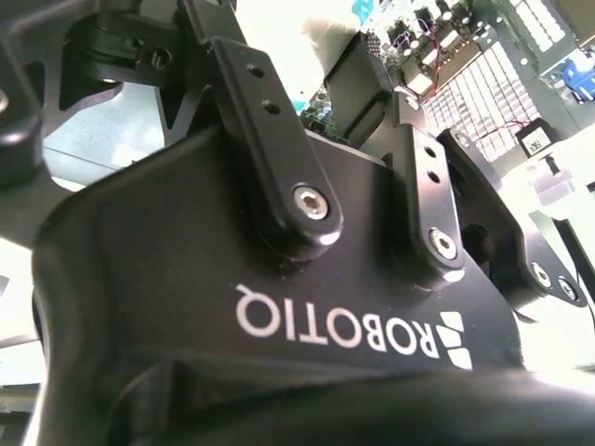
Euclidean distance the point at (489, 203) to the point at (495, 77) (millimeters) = 176
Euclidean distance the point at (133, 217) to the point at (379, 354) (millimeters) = 53
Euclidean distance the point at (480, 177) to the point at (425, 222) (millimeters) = 53
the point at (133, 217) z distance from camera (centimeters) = 7
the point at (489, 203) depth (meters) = 0.12
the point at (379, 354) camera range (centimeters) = 7
